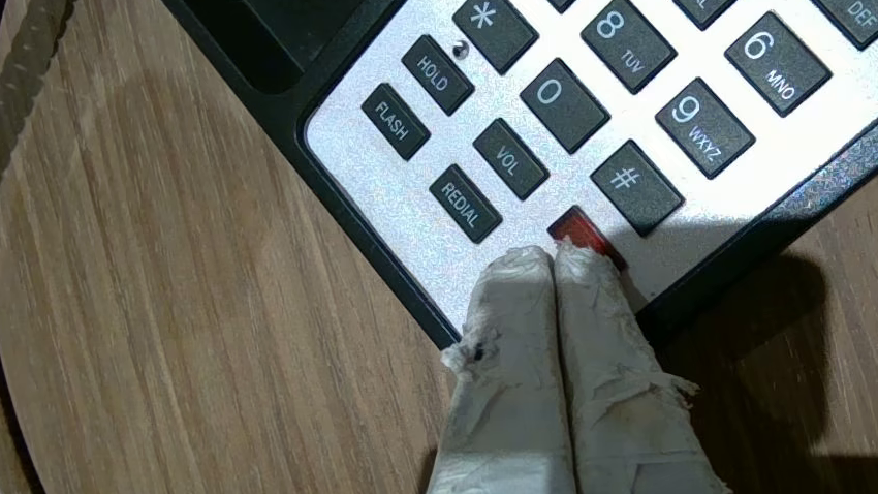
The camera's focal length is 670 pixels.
**Question:** how far is it the red key near column 582, row 233 to the grey keys near column 630, row 39
Reply in plain English.
**Answer:** About 3.5 centimetres apart.

**Question:** What would you say the width of the grey keys near column 630, row 39 is? Reply in plain English.
**Answer:** Somewhere near 1.0 centimetres.

**Question:** From the image, estimate how long the grey keys near column 630, row 39 really is. Reply in plain English.
**Answer:** It measures roughly 1.5 centimetres.

